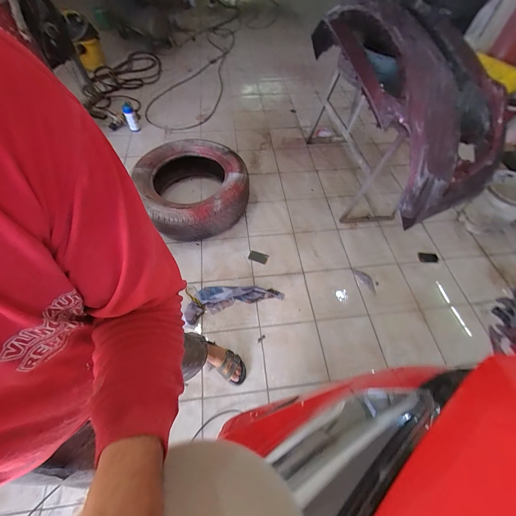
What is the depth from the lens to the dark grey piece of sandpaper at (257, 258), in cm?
158.7
